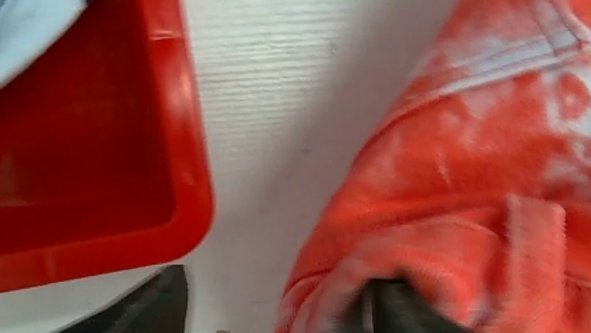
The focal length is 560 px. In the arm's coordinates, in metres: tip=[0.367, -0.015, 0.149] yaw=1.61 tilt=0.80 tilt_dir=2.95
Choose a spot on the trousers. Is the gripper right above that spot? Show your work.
Trousers: at (564, 128)
Spot straight below the gripper: (229, 223)
Error right in the image ≈ 0.105 m
Error up in the image ≈ 0.042 m
Image right, in the arm's axes = (cos(yaw), sin(yaw)) = (cos(1.61), sin(1.61)) = (-0.039, 0.999)
Image up, in the arm's axes = (-sin(yaw), cos(yaw)) = (-0.999, -0.039)
Move = error right × image right + error up × image up = 0.105 × (-0.039, 0.999) + 0.042 × (-0.999, -0.039) = (-0.046, 0.103) m
New position = tip + move = (0.367, -0.015) + (-0.046, 0.103) = (0.321, 0.088) m
Distance to move = √((-0.046)² + 0.103²) = 0.113 m
Lined up (within 0.02 m)? 0.113 ≥ 0.02, so no
